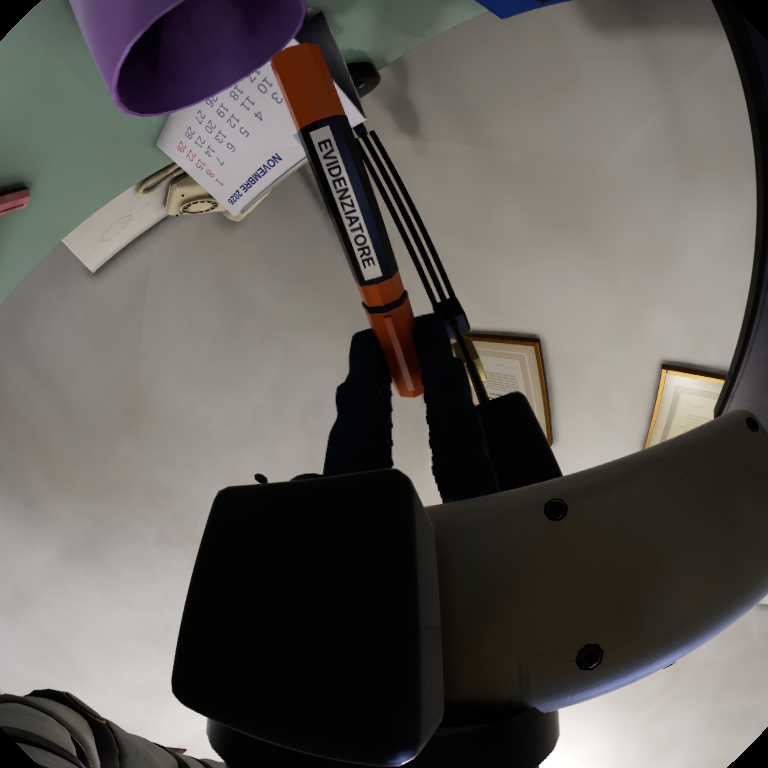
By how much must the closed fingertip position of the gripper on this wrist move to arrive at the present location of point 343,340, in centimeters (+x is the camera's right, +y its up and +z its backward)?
(-12.4, 11.6, -79.8)

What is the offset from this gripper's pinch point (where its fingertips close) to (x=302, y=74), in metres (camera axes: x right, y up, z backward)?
(-0.024, 0.071, 0.082)

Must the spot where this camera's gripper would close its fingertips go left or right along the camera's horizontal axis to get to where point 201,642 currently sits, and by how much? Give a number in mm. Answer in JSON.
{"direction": "left", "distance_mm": 22}

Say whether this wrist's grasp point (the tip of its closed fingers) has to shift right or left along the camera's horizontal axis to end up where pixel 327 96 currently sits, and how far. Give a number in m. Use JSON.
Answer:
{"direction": "left", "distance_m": 0.017}

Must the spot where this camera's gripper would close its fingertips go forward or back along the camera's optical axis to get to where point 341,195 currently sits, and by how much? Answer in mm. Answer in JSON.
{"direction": "back", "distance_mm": 56}

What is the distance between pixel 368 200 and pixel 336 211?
0.41 inches

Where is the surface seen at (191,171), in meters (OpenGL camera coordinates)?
(-0.206, 0.227, -0.231)

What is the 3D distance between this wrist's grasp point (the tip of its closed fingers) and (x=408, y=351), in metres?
0.019

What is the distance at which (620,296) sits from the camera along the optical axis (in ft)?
1.509

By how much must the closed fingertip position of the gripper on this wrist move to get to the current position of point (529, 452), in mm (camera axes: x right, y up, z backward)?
(105, -66, -69)

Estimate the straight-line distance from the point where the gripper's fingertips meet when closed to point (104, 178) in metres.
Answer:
0.352

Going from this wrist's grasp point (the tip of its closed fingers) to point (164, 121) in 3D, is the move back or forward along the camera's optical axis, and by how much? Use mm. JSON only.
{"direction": "forward", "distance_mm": 32}

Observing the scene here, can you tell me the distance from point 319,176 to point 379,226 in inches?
1.00

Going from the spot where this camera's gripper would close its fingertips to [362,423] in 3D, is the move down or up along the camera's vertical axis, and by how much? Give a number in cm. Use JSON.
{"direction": "down", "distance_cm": 2.8}

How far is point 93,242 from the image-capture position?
0.324 meters

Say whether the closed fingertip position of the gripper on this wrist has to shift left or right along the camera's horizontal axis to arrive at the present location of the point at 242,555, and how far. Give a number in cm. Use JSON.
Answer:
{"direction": "left", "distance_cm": 1.8}

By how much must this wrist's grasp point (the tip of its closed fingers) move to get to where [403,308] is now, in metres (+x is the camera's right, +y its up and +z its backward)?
(0.006, 0.010, 0.027)

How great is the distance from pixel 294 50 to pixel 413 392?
0.441 feet

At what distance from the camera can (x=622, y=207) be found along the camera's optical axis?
346mm

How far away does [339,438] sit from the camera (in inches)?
3.39
